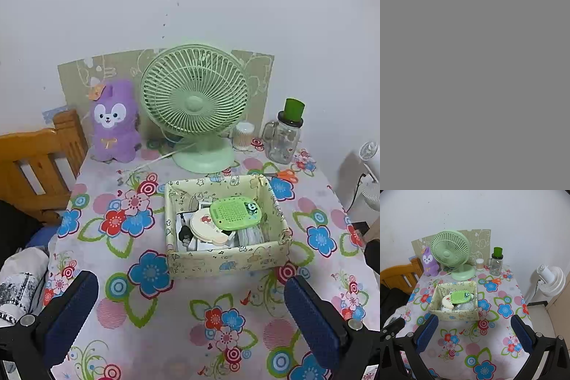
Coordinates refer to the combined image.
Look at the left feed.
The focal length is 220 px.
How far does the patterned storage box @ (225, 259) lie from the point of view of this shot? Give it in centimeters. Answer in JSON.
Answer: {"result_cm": 32.5}
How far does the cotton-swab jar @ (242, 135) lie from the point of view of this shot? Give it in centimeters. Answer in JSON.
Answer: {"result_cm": 61.9}
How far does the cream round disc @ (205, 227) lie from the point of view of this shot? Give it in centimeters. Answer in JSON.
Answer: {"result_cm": 37.6}
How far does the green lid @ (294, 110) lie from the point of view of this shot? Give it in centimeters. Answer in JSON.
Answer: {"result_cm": 50.3}
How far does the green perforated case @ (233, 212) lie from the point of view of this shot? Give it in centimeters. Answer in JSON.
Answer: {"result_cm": 39.0}
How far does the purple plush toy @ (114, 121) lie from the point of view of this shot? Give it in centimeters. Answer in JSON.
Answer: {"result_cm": 53.9}
